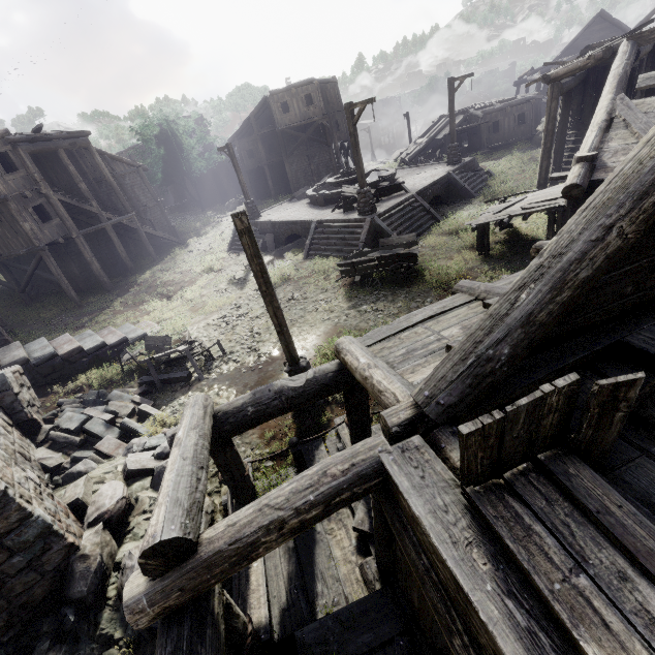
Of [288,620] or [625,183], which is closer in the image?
[625,183]

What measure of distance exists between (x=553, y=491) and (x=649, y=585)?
0.54 meters

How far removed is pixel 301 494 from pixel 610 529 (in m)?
1.97

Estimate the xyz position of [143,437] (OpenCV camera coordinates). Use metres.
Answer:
(-4.61, 2.75, 8.27)

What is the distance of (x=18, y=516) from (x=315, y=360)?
684cm

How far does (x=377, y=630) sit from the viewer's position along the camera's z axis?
161 inches

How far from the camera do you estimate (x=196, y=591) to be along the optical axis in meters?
2.58

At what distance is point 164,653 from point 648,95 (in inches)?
992

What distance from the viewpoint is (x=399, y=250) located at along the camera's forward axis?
13447 mm

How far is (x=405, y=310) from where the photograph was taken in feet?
36.2

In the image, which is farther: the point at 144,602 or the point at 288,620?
the point at 288,620

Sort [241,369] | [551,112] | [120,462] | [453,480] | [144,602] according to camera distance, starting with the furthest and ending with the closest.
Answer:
[551,112], [241,369], [120,462], [144,602], [453,480]

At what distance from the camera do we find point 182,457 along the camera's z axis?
3307 mm

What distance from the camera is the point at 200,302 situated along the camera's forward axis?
16.4 metres

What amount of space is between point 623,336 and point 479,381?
1.60 metres

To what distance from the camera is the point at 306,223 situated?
18.8 m

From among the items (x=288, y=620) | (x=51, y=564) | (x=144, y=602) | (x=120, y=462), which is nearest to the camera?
(x=144, y=602)

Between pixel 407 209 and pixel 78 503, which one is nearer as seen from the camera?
pixel 78 503

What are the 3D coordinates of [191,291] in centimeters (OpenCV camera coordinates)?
(-706, -185, 1719)

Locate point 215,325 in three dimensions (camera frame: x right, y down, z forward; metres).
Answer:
(-4.63, -0.06, 13.66)

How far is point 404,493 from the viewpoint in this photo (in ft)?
7.76

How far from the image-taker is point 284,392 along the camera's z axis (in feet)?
16.3

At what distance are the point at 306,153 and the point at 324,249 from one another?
23.0 metres
